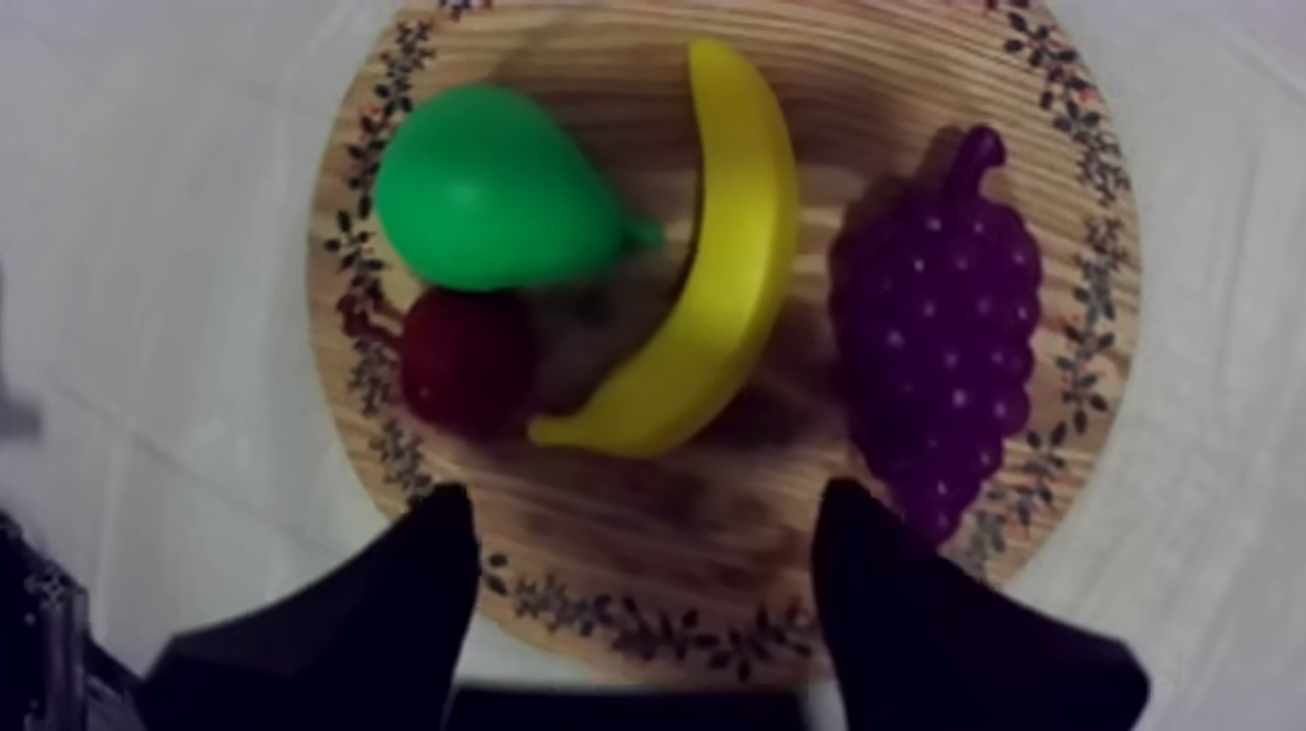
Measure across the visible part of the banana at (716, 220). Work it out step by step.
Actual size ≈ 12.7 cm
Endpoints: (617, 455), (771, 91)
Apparent size = √((771 - 617)² + (455 - 91)²) = 395 px
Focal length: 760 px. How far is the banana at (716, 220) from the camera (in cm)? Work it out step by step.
Depth = focal length · actual size / apparent size = 760 · 12.7 / 395 = 24.4 cm
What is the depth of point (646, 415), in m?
0.236
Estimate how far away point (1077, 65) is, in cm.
22.8
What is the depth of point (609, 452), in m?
0.252
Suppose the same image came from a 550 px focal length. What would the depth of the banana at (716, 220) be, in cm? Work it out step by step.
Depth = focal length · actual size / apparent size = 550 · 12.7 / 395 = 17.7 cm
